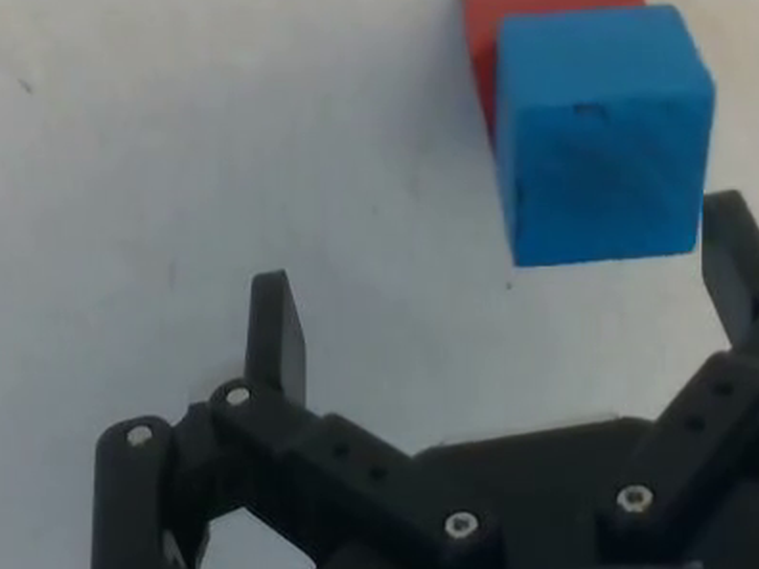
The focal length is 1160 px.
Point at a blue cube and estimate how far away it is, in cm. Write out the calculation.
Location: (604, 89)
Opposite edges: (597, 9), (614, 258)
Size in pixels = √((614 - 597)² + (258 - 9)²) = 250 px
Actual size ≈ 6.6 cm
Depth = focal length × actual size / size in pixels = 1160 × 6.6 / 250 = 30.6 cm
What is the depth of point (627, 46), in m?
0.299
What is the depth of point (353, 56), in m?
0.382
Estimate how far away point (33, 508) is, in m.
0.534
